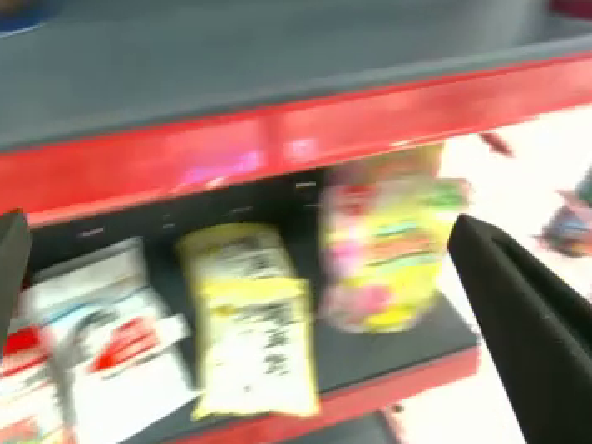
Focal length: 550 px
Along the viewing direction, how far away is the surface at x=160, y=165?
Around 12.0 in.
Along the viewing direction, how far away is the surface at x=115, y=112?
Around 11.9 in.
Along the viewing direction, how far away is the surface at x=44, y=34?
Around 14.7 in.
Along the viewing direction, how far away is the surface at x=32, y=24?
Around 14.7 in.
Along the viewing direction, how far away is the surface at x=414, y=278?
Around 27.3 in.
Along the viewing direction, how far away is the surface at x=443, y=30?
Around 16.2 in.
